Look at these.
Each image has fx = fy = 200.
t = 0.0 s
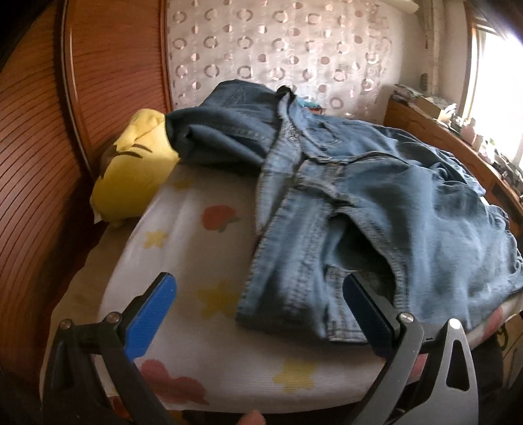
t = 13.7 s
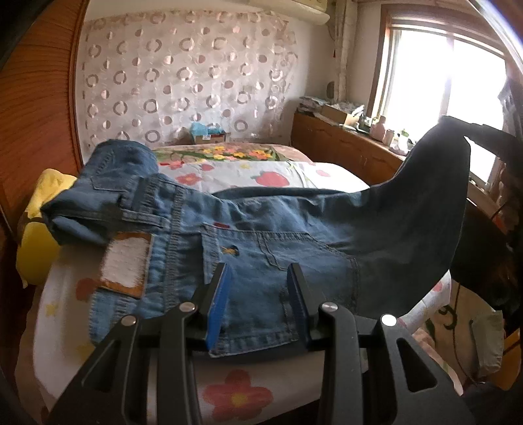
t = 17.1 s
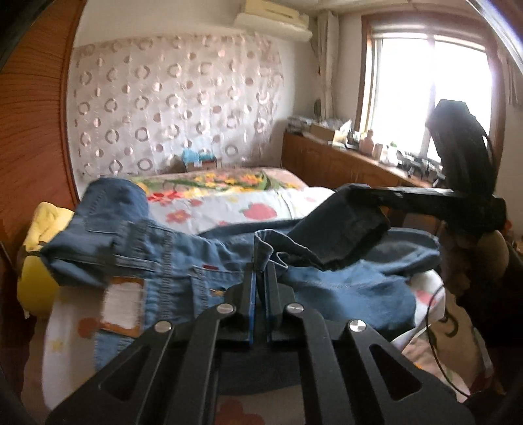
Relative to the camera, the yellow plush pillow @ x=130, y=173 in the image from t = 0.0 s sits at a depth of 0.372 metres.
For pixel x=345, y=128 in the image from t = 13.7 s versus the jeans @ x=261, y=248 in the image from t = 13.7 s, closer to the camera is the jeans @ x=261, y=248 in the image from t = 13.7 s.
